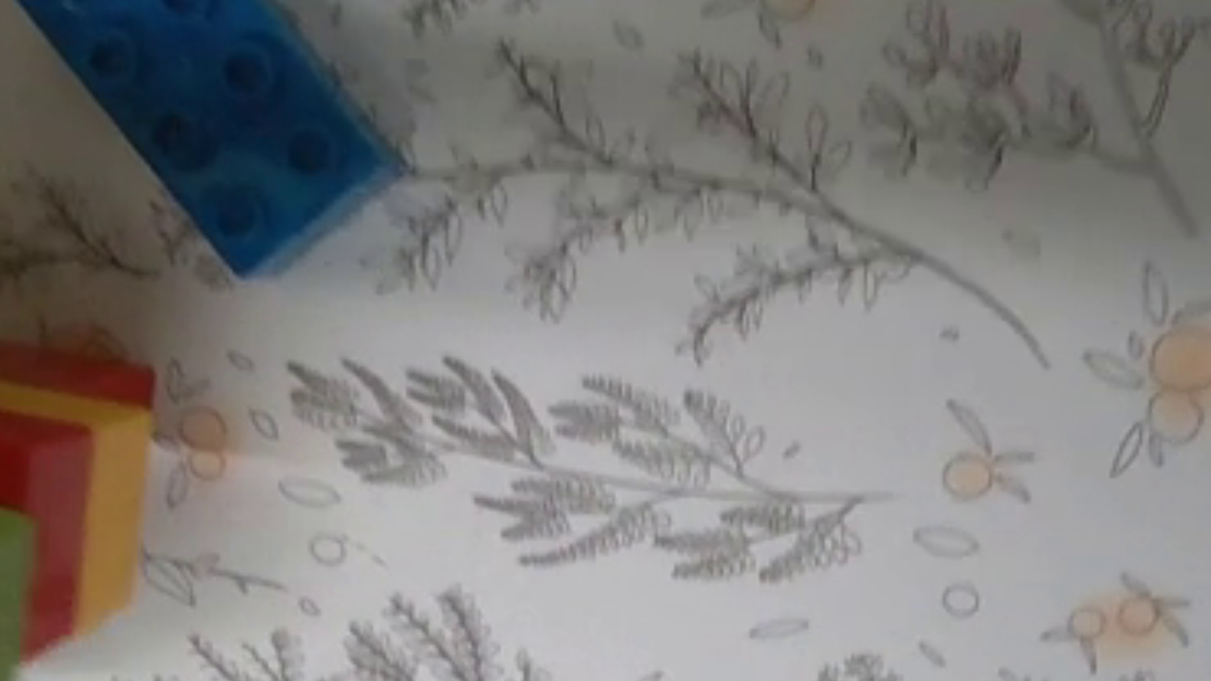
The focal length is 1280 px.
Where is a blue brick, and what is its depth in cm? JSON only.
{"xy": [204, 54], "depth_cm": 20.7}
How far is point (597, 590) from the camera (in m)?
0.238
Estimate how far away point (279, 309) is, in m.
0.233
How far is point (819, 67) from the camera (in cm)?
21.9
